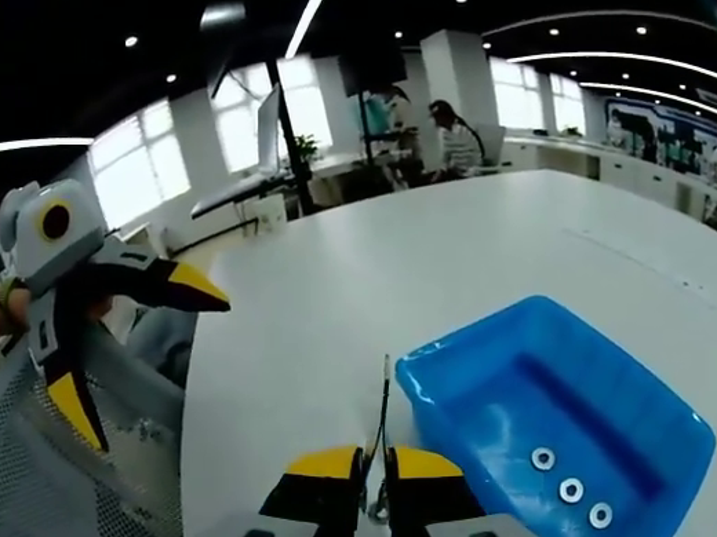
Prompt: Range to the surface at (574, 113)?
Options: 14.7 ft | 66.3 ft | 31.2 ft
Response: 14.7 ft

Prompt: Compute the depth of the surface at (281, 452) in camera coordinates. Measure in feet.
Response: 0.5 ft.

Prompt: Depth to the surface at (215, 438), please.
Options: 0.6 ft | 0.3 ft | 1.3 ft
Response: 0.6 ft

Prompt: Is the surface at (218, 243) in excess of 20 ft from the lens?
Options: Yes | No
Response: No

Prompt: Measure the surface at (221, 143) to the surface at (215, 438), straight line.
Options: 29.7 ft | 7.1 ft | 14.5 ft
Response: 14.5 ft

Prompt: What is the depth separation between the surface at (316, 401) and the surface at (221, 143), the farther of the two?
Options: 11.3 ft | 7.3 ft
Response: 11.3 ft

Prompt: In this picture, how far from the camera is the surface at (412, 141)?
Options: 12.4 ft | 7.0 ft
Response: 7.0 ft

